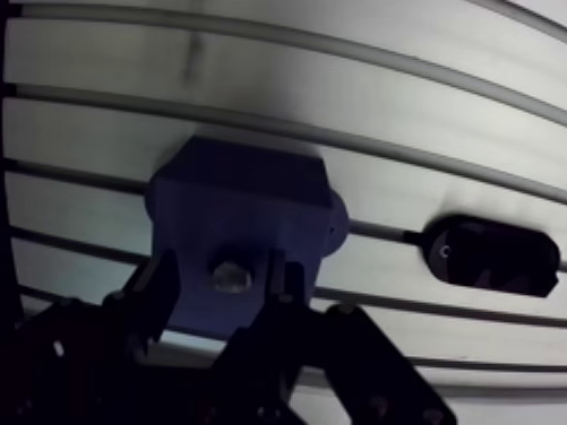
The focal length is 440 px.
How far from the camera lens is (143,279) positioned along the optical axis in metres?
0.145

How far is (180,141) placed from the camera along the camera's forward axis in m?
0.238

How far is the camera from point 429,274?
0.882 ft

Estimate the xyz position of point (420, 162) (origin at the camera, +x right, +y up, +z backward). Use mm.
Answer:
(80, 30, -245)

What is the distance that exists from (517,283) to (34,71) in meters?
0.317

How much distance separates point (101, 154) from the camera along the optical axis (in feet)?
0.789

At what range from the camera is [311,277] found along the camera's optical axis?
0.189 m

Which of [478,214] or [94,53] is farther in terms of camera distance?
[478,214]

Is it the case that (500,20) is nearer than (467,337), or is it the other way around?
(500,20)

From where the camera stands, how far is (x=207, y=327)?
197 millimetres

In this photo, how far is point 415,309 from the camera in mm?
285

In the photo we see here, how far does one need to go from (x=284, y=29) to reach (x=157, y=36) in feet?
0.223

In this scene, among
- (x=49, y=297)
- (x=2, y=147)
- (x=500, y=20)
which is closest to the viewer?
(x=500, y=20)

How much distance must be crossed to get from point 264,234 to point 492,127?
15.0cm

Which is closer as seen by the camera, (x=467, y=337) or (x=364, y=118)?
(x=364, y=118)

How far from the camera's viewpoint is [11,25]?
0.206 m

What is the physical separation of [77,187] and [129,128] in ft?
0.176

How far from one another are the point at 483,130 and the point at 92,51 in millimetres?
228

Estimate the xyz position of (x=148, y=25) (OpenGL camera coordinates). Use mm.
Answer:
(-73, 101, -211)

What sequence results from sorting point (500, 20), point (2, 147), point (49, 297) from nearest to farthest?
point (500, 20)
point (2, 147)
point (49, 297)

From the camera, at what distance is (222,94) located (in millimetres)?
226

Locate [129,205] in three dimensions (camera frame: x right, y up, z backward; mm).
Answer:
(-94, 5, -254)

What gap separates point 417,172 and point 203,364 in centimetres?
20.0
